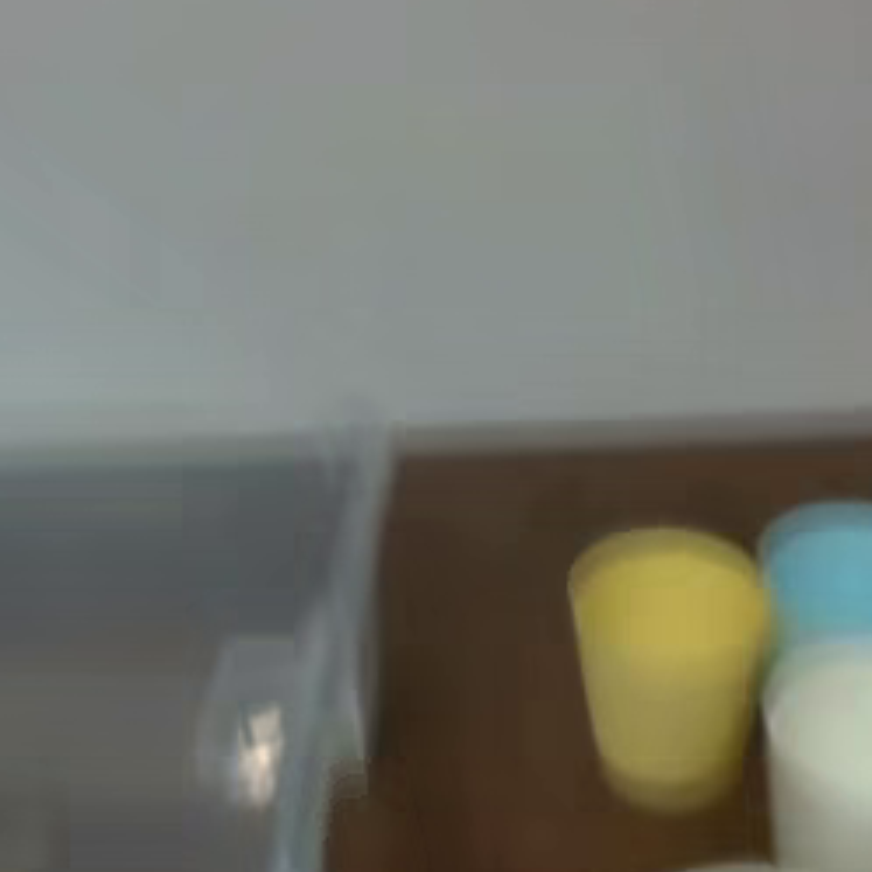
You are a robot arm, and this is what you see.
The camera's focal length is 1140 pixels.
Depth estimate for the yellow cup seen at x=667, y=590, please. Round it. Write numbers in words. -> forty-six centimetres
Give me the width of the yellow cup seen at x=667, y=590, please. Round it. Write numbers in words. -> seven centimetres
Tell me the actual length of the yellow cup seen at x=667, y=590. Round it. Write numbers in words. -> eleven centimetres
